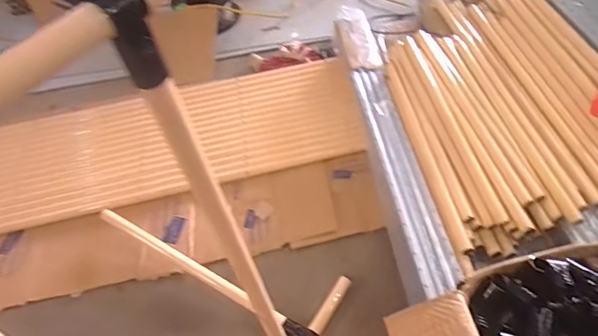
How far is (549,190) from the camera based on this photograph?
0.942 m

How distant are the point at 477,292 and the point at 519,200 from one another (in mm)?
256

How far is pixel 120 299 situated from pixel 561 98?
1.161m

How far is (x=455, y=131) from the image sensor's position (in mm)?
1107

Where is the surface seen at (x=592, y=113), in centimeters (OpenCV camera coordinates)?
(65.2, -12.1, 99.7)

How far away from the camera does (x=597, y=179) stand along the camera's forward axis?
968 mm

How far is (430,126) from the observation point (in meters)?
1.139

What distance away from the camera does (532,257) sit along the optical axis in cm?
78.5

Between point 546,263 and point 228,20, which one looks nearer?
point 546,263

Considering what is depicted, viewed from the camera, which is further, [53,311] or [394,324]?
[53,311]

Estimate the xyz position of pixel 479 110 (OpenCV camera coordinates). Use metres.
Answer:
(0.447, -0.142, 1.137)

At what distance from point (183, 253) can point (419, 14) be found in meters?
1.055

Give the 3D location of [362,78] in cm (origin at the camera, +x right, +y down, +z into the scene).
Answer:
(17.6, -24.7, 128.9)

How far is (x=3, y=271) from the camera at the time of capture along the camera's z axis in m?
1.282

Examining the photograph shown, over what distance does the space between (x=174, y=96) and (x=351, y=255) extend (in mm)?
794

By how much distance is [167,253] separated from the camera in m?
1.189

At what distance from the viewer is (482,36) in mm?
1293

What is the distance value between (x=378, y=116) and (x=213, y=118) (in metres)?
0.484

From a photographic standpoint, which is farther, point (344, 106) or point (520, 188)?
point (344, 106)

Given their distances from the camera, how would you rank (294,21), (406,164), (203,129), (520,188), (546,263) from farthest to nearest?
1. (294,21)
2. (203,129)
3. (406,164)
4. (520,188)
5. (546,263)

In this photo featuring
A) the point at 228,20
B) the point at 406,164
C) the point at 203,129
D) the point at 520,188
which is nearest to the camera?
the point at 520,188

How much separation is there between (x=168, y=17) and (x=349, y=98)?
2.154 feet

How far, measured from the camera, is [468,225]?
0.961 meters
